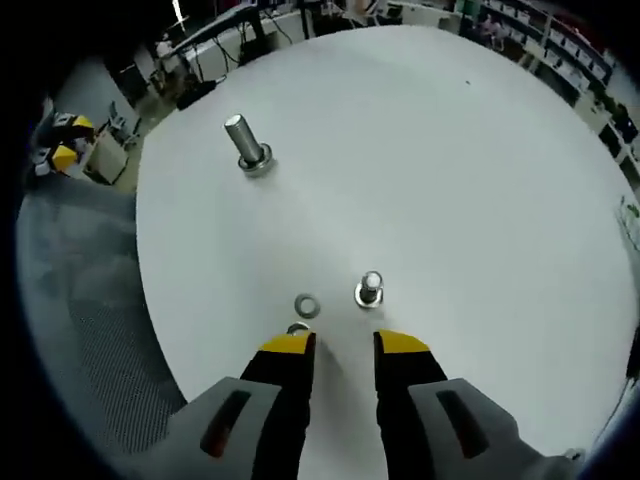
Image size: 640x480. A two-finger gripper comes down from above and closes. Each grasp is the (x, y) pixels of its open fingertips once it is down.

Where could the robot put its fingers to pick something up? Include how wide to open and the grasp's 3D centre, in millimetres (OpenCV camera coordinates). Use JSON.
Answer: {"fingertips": [[227, 155], [264, 132]], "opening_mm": 41, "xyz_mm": [-85, -90, 171]}

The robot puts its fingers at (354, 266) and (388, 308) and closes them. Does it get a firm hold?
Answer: Yes

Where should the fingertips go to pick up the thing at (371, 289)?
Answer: [[344, 284], [393, 296]]

